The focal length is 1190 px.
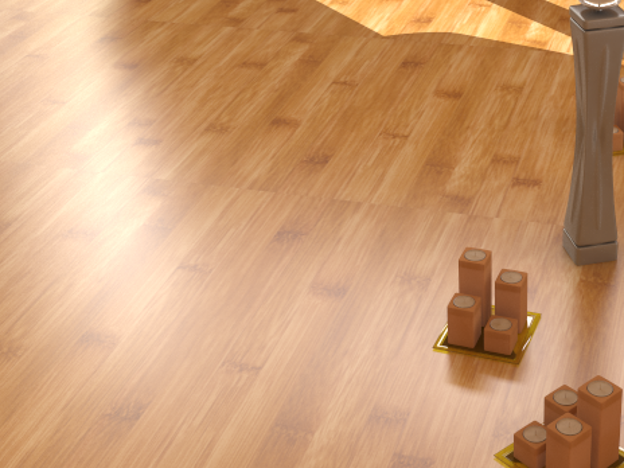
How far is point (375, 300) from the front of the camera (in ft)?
6.67

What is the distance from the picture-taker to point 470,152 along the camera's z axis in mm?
2474

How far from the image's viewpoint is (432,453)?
66.8 inches

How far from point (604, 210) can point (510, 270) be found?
0.24 m

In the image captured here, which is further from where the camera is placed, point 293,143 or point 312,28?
point 312,28

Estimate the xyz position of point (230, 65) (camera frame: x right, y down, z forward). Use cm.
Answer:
(-20, -42, 297)

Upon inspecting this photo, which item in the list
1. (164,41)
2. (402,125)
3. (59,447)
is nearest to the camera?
(59,447)

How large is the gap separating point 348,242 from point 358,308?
0.21m

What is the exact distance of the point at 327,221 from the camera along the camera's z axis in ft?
7.46

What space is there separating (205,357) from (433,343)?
1.19 feet

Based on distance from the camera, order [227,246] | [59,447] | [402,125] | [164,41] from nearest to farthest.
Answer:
[59,447] → [227,246] → [402,125] → [164,41]

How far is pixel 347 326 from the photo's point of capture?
1.98 metres

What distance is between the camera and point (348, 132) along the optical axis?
8.51ft

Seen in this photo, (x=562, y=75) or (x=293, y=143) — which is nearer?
(x=293, y=143)

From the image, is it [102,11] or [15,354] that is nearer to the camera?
[15,354]

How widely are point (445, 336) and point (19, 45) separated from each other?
1725 millimetres

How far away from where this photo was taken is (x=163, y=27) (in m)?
3.22

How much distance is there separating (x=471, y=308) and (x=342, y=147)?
0.76 meters

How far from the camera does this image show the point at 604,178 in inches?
79.0

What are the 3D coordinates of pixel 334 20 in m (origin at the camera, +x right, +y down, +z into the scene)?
(0.06, -0.58, 3.19)

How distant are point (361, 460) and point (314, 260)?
1.76 feet

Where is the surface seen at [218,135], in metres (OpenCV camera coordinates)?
(-0.20, -0.22, 2.63)

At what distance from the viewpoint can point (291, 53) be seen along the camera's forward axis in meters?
3.01
